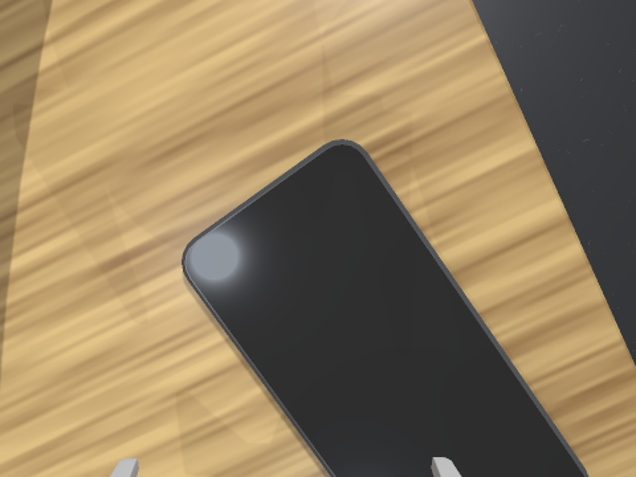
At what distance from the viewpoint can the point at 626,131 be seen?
2.599 ft

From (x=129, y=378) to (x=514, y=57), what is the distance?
773 mm

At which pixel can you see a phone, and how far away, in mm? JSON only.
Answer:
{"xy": [367, 330], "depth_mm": 174}

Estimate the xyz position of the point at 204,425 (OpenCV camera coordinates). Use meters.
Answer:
(-0.043, 0.071, 0.183)

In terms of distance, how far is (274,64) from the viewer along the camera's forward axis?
172 mm

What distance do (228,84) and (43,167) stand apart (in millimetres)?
74

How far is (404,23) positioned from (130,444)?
0.601ft

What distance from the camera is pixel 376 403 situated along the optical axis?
6.95 inches

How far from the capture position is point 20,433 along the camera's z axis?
0.593 ft

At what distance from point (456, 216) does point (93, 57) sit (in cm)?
14.1

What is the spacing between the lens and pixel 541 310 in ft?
0.60

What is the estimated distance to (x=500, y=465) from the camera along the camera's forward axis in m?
0.18

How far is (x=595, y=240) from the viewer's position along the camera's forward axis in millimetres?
806

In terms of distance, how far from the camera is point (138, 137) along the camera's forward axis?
0.17m

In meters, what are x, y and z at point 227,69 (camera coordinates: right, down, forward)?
(-0.032, -0.059, 0.172)
